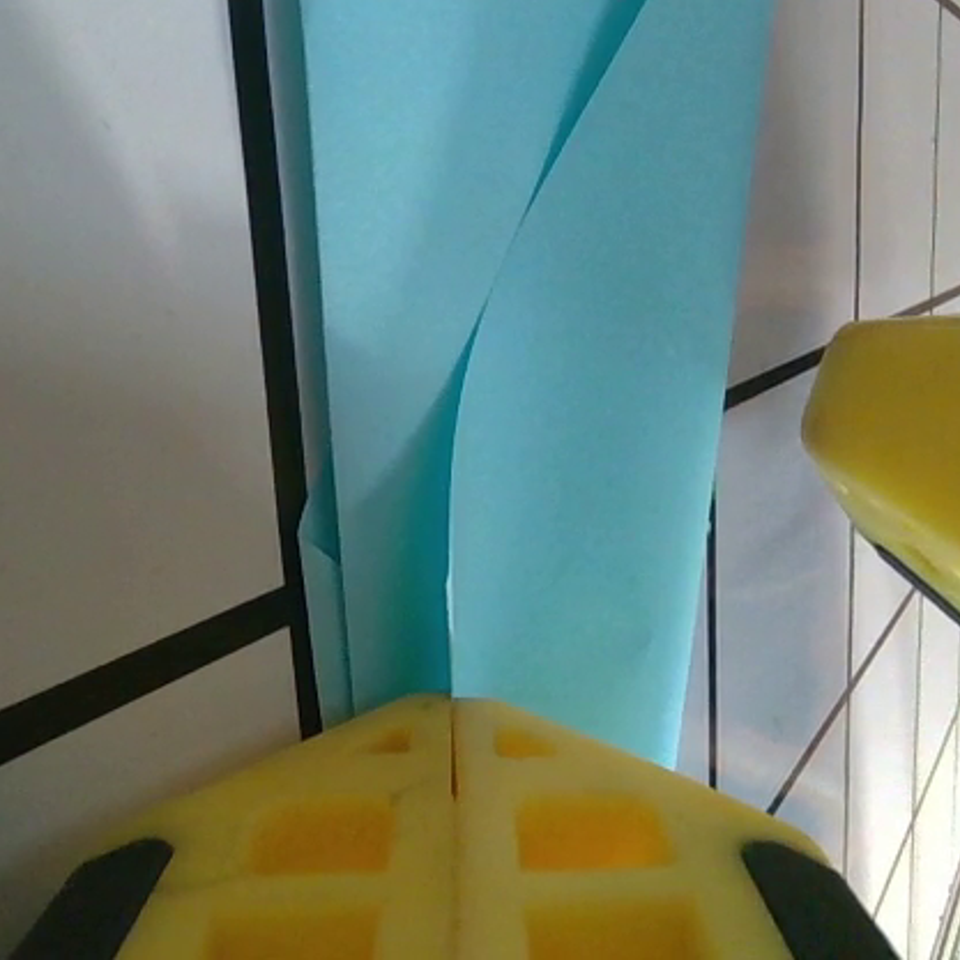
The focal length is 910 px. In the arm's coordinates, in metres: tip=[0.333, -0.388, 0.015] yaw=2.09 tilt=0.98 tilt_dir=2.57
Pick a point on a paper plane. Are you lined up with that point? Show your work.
Paper plane: at (583, 431)
Spot straight below the gripper: (386, 726)
Gap right in the picture ≈ 0.031 m
Gap up in the picture ≈ 0.030 m
Picture right, in the arm's axes = (cos(yaw), sin(yaw)) = (cos(2.09), sin(2.09)) = (-0.496, 0.868)
Picture up, in the arm's axes = (-sin(yaw), cos(yaw)) = (-0.868, -0.496)
Move = gap right × picture right + gap up × picture up = 0.031 × (-0.496, 0.868) + 0.030 × (-0.868, -0.496) = (-0.041, 0.012) m
Goal = tip + move = (0.333, -0.388) + (-0.041, 0.012) = (0.292, -0.376) m
Distance to move = √((-0.041)² + 0.012²) = 0.043 m
Lined up (within 0.02 m)? 0.043 ≥ 0.02, so no
